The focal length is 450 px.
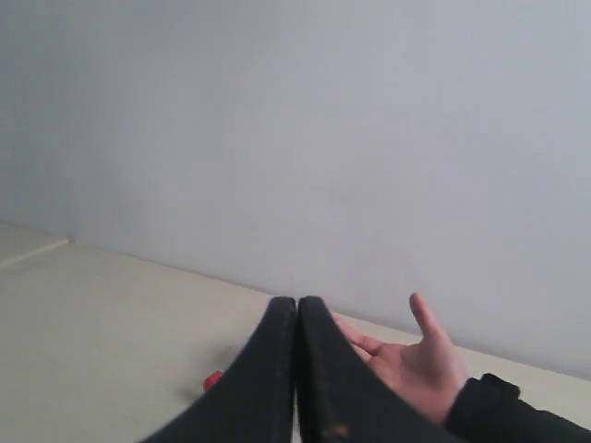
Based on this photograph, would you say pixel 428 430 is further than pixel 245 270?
No

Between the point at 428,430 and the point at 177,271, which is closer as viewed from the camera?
the point at 428,430

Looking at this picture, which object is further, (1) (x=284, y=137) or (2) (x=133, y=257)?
(2) (x=133, y=257)

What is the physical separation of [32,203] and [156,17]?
1.962 ft

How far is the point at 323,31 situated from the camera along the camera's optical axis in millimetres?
705

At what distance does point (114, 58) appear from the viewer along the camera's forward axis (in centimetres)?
89.6

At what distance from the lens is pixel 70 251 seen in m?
1.046

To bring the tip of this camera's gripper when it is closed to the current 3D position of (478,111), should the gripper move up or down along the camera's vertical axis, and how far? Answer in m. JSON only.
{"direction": "up", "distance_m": 0.163}

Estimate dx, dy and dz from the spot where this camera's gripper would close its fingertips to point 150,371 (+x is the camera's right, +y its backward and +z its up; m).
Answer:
(-0.205, -0.532, -0.205)

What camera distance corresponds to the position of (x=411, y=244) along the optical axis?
0.742m

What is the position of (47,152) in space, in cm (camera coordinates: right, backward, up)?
(-56.4, -105.2, 11.6)

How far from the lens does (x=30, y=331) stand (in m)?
0.735

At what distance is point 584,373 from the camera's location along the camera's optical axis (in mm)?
683

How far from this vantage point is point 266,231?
0.859m

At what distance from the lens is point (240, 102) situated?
0.804m

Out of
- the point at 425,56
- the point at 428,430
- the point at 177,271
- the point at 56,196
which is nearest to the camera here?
the point at 428,430

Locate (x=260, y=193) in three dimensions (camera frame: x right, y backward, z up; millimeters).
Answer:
(-61, -840, 19)

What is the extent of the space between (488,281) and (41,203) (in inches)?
39.67

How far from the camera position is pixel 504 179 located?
655 millimetres

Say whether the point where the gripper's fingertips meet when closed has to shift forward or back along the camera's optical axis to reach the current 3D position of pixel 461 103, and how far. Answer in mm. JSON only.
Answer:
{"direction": "forward", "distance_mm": 531}

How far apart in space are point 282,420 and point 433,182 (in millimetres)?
671

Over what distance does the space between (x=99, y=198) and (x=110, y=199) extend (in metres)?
0.033

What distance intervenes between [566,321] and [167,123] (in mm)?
755

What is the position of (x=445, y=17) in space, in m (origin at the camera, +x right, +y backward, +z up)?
(0.207, -0.628, 0.254)

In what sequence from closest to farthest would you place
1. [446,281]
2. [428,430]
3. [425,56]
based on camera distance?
1. [428,430]
2. [425,56]
3. [446,281]

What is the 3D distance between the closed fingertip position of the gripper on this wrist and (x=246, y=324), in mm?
688

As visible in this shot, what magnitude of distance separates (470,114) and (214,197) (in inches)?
19.07
